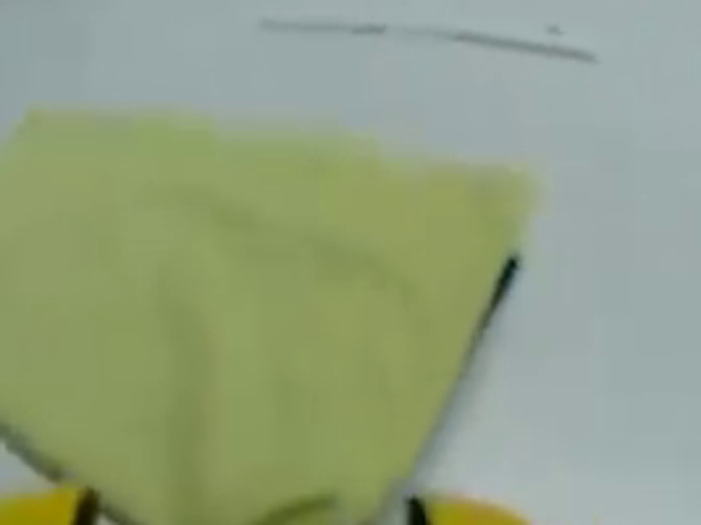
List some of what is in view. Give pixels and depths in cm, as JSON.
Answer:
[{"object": "garment", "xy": [203, 321], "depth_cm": 21.8}]

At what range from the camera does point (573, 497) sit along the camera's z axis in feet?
0.516

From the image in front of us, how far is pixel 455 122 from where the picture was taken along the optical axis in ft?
1.041

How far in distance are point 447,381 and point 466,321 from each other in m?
0.027

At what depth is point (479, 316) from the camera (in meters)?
0.197

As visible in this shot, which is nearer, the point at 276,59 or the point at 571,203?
the point at 571,203

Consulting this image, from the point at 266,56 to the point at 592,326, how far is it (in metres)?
0.328

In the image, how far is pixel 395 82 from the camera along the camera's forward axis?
0.361 meters

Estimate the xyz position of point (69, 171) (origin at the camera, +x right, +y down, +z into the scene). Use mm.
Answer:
(-178, -58, 316)

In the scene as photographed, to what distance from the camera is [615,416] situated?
0.176 meters

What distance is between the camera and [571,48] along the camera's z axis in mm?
378

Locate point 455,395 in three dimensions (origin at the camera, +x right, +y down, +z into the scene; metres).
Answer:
(0.038, 0.047, 0.191)

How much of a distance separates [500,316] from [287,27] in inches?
13.97

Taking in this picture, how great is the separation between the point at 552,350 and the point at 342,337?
0.264ft

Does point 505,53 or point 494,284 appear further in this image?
point 505,53

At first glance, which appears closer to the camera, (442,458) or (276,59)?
(442,458)

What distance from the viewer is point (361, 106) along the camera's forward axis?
0.341 metres

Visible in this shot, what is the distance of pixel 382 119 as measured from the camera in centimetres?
32.6
